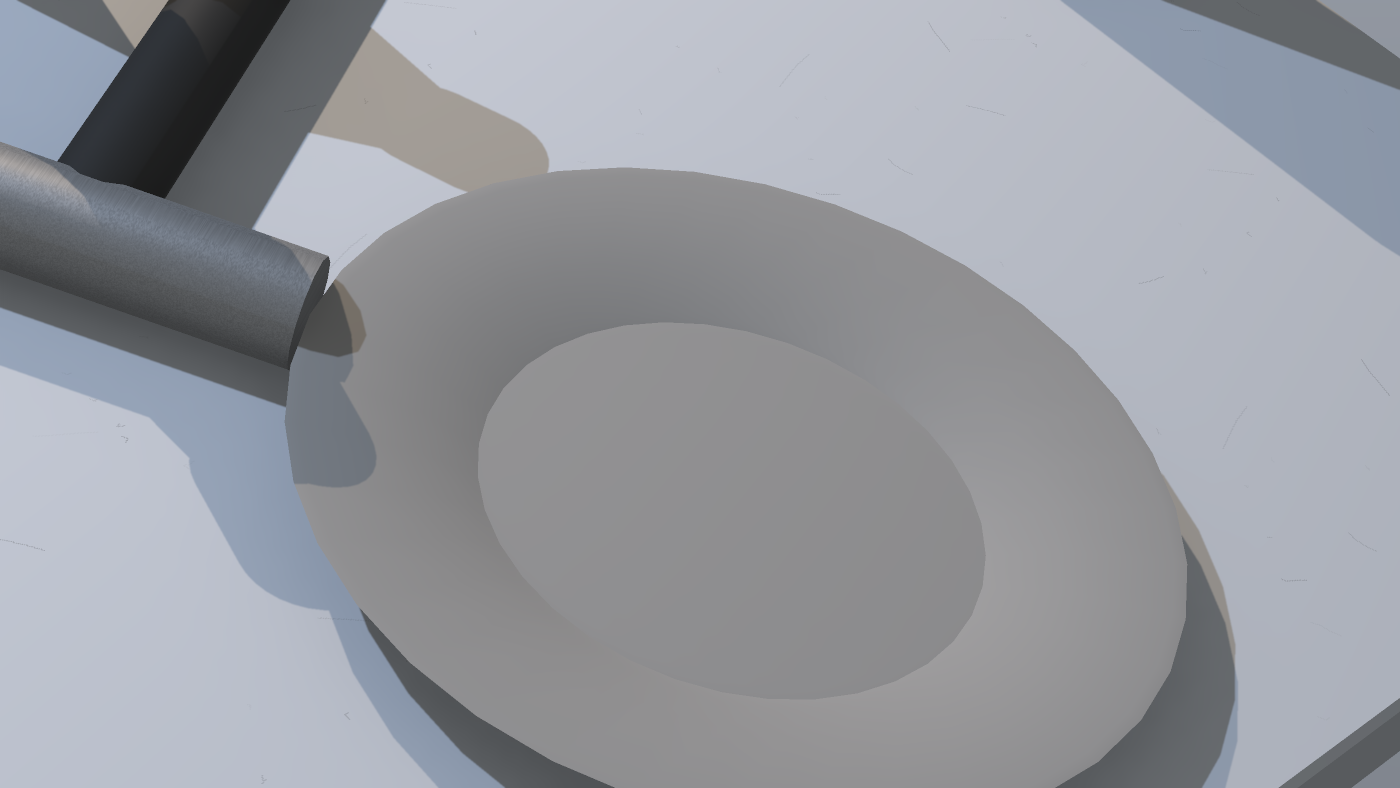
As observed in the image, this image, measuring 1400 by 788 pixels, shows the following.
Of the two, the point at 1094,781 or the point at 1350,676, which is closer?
the point at 1094,781

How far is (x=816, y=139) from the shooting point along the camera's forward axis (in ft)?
2.632

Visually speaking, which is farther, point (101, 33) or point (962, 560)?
point (101, 33)

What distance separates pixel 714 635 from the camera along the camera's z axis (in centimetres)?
65.5

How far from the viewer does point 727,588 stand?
0.667 m

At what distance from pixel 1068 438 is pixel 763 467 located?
7.5 cm

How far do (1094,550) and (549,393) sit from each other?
5.07 inches

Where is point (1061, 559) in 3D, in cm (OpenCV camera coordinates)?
(8.2, 3.7, 69.1)

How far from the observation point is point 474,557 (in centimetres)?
64.9

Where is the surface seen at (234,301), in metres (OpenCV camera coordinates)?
(-0.102, -0.020, 0.672)

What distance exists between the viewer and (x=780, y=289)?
0.738m

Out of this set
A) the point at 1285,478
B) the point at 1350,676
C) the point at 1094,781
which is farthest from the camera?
the point at 1285,478

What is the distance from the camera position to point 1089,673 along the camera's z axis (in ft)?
2.173

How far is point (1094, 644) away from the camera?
67.0 cm

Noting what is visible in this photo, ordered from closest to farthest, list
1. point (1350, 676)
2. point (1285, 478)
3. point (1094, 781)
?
point (1094, 781) < point (1350, 676) < point (1285, 478)

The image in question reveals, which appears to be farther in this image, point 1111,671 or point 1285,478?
point 1285,478

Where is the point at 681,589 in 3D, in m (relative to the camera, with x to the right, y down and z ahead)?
(-0.004, 0.042, 0.663)

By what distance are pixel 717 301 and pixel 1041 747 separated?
14.9cm

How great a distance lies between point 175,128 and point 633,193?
0.368ft

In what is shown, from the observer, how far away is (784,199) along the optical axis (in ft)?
2.479

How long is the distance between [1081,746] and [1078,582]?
53mm

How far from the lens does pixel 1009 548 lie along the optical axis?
0.695m

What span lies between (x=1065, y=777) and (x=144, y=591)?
0.194 meters
